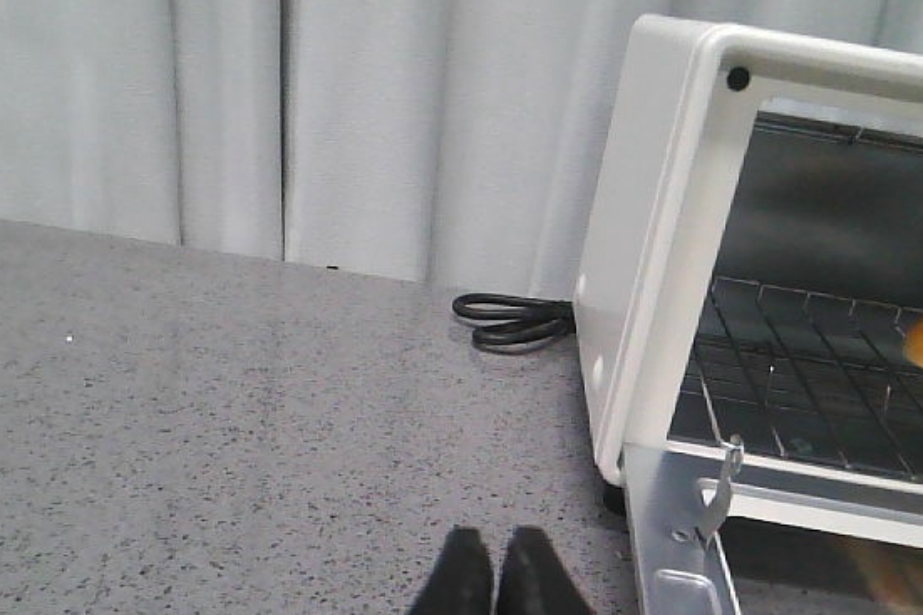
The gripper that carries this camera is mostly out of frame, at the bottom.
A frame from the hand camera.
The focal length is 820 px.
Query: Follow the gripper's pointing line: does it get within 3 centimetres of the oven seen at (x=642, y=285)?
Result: nope
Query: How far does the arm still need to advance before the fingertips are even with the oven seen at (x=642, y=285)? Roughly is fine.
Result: approx. 21 centimetres
